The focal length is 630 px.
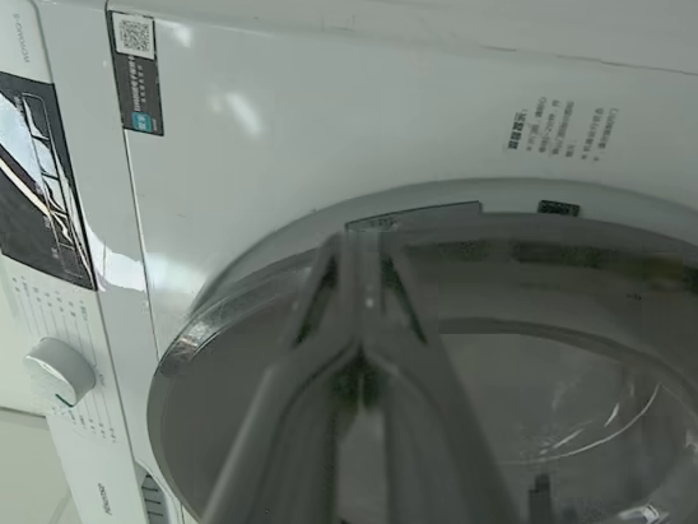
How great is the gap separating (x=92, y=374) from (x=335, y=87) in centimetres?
32.2

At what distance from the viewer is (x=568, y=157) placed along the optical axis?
1.010ft

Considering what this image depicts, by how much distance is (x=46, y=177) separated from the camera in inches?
14.97

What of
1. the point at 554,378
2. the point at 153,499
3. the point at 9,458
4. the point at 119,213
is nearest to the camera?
the point at 119,213

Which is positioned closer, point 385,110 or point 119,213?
point 385,110

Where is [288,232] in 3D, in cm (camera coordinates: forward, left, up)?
(36.3, 3.6, 1.8)

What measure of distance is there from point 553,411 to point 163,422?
294 mm

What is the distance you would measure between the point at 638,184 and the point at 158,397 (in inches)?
12.14

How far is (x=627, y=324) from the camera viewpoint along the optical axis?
307 mm

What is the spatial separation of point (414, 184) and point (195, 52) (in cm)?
13.0

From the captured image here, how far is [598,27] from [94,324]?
1.243ft

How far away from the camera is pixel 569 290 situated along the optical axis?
0.297 m

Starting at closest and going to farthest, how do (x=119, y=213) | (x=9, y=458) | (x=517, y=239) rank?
(x=517, y=239)
(x=119, y=213)
(x=9, y=458)

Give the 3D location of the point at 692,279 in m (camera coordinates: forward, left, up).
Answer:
(0.280, -0.152, -0.008)

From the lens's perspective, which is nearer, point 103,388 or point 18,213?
point 18,213

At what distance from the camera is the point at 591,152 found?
0.999 ft

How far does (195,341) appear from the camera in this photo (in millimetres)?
365

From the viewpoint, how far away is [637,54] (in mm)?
288

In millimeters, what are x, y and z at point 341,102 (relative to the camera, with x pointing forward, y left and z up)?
(309, 4, 80)

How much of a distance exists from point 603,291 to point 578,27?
134 mm

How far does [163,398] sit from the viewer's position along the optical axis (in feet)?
1.326

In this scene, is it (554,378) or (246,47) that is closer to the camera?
(246,47)

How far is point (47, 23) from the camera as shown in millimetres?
311
